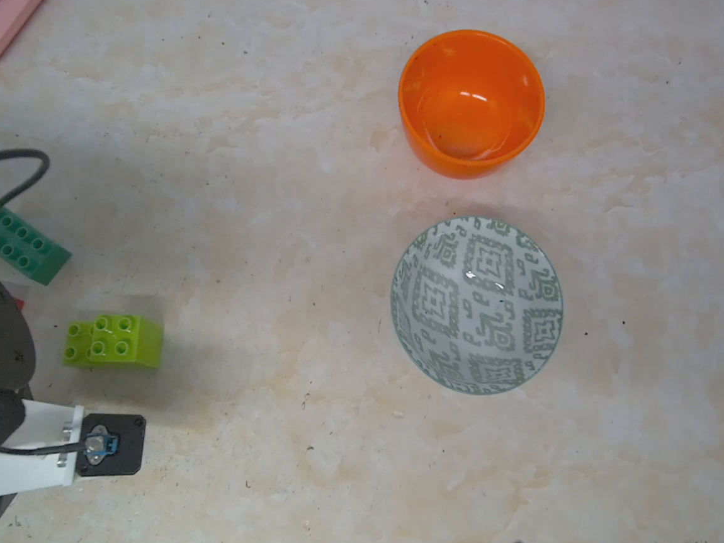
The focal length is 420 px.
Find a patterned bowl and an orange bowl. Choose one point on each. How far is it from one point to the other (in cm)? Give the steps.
Patterned bowl: at (475, 297), depth: about 31.8 cm
Orange bowl: at (471, 90), depth: about 34.3 cm
Difference across the image: about 15.7 cm
Depth difference = 34.3 - 31.8 = 2.5 cm
Distance = sqrt(difference across the image^2 + depth difference^2) = sqrt(15.7^2 + 2.5^2) = 15.9 cm
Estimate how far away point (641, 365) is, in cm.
32.5
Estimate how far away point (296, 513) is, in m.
0.304
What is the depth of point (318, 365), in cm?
32.4
